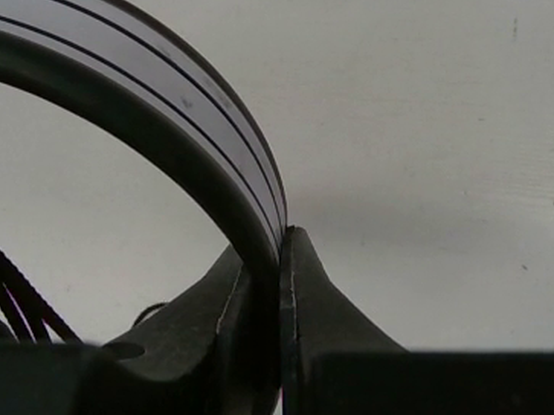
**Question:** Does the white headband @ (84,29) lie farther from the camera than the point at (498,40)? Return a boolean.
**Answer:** False

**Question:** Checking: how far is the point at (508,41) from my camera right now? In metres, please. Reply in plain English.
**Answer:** The range from the camera to the point at (508,41) is 0.369 m.

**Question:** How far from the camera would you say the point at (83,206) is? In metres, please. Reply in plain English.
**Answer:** Seen from the camera, the point at (83,206) lies at a depth of 0.561 m.

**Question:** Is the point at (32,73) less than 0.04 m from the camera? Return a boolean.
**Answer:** False

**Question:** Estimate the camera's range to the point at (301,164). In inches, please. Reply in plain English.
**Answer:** The point at (301,164) appears at a camera distance of 17.4 in.

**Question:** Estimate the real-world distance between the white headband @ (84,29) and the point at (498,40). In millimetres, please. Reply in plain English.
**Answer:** Between the white headband @ (84,29) and the point at (498,40), the distance is 336 mm.

